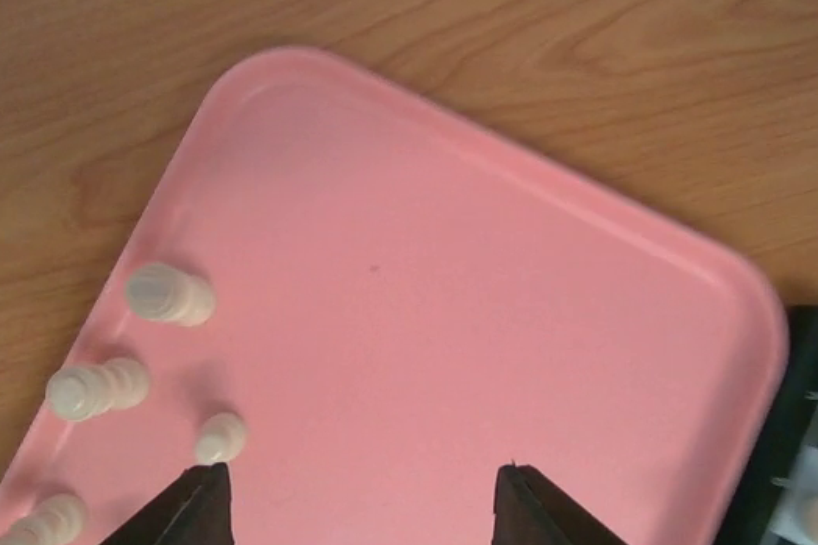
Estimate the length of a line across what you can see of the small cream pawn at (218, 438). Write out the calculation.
Physical size ≈ 1.6 cm
Endpoints: (199, 438), (245, 438)
Size in pixels = 245 - 199 = 46 px
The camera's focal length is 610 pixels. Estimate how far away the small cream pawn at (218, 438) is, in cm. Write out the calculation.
Distance = focal length × physical size / size in pixels = 610 × 1.6 / 46 = 21.2 cm
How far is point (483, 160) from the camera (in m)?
0.218
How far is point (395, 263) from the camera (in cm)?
21.7
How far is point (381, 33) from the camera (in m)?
0.226
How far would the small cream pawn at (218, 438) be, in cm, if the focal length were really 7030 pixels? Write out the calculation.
Distance = focal length × physical size / size in pixels = 7030 × 1.6 / 46 = 244.5 cm
